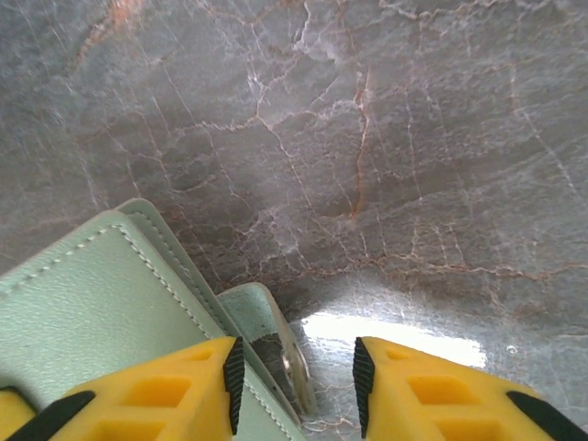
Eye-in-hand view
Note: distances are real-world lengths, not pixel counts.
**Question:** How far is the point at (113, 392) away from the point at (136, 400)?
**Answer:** 0.5 centimetres

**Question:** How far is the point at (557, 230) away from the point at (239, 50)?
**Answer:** 10.4 centimetres

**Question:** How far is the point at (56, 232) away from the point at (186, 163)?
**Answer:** 7.3 centimetres

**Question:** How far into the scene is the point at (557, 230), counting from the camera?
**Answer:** 9.5 centimetres

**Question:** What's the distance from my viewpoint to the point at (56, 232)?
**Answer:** 15.0 centimetres

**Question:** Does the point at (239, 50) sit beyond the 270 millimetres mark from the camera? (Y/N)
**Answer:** N

